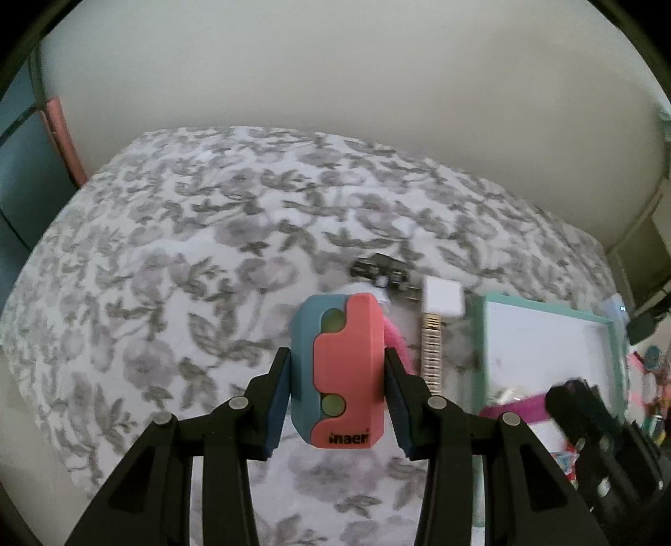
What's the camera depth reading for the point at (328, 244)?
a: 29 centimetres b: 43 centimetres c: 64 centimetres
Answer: a: 29 centimetres
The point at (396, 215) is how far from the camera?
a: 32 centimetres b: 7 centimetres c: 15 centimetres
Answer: a: 32 centimetres
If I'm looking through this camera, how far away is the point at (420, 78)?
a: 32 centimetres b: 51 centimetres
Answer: a: 32 centimetres
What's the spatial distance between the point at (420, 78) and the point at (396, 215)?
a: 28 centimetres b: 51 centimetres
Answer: a: 28 centimetres
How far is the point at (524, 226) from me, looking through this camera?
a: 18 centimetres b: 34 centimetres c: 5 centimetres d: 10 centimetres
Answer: b: 34 centimetres
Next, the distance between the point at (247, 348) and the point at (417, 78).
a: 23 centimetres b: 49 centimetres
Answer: b: 49 centimetres
